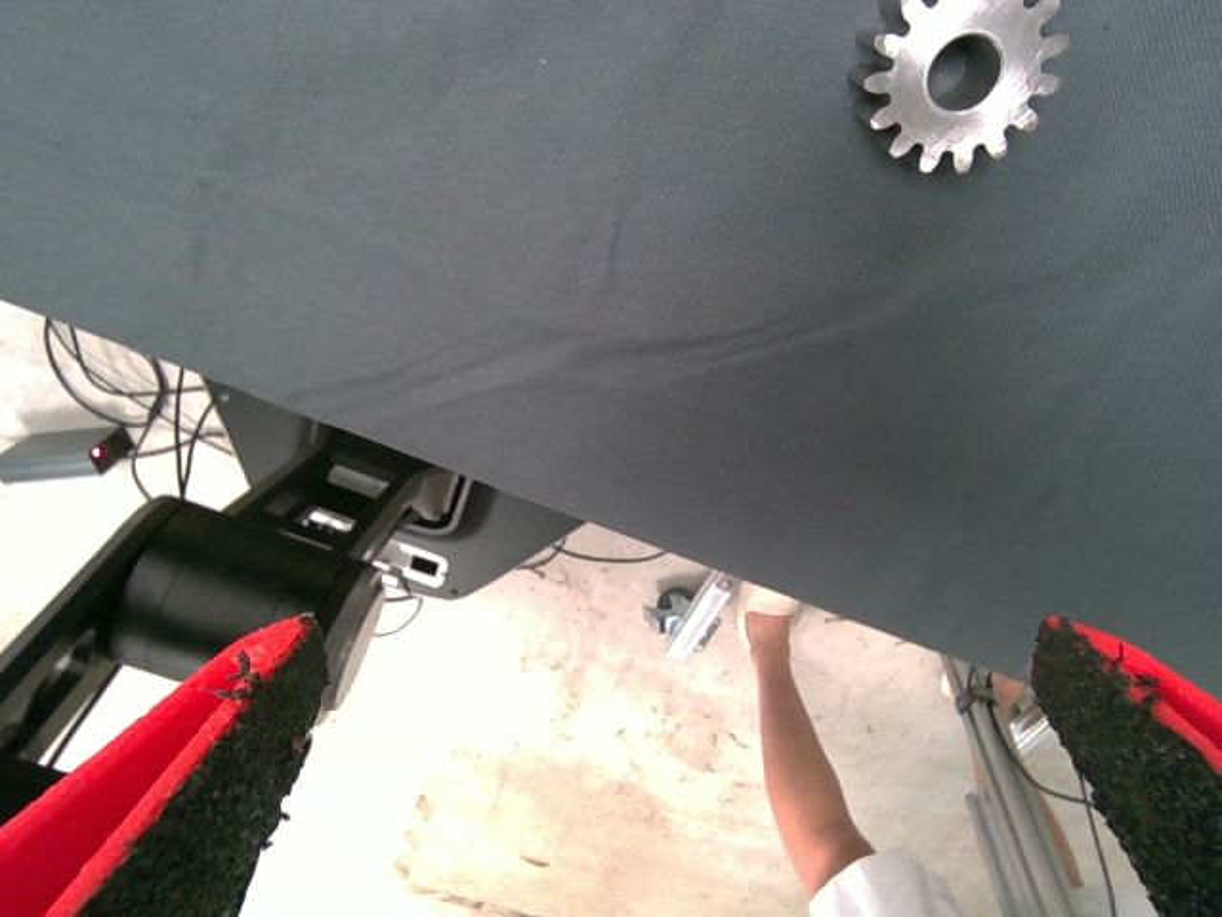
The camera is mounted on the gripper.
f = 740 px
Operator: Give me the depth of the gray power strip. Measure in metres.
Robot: 1.203 m
